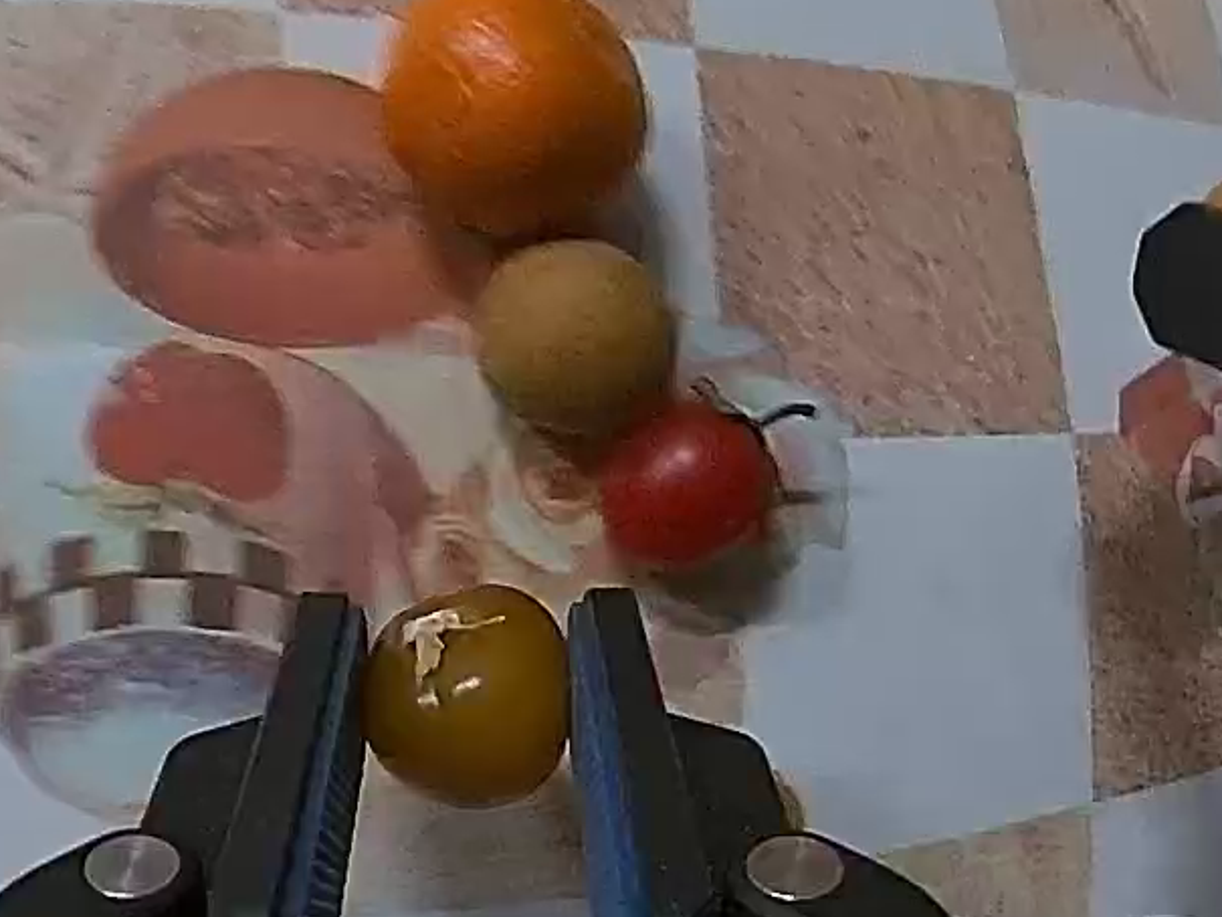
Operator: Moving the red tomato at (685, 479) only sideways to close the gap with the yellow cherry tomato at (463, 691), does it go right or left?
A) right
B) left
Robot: B
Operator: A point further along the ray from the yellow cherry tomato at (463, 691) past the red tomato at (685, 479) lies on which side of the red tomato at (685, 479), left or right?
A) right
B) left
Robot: A
